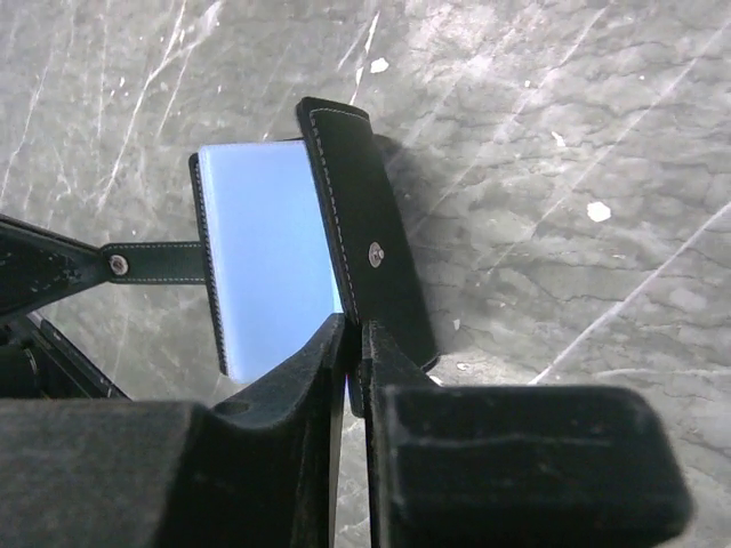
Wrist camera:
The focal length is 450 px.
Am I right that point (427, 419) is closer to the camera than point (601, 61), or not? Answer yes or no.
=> yes
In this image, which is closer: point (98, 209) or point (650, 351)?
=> point (650, 351)
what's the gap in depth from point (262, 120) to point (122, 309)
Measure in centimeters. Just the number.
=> 8.3
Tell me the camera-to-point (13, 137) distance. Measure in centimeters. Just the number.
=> 39.6
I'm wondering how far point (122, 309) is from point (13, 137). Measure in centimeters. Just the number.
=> 21.8
